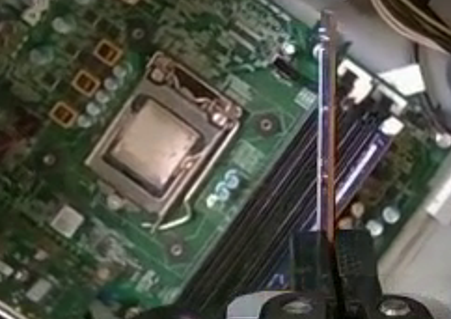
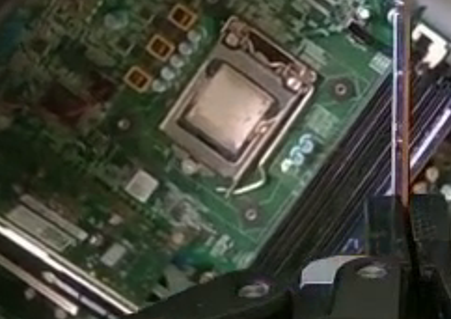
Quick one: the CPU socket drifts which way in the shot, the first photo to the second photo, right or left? right
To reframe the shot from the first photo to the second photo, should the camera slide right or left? left
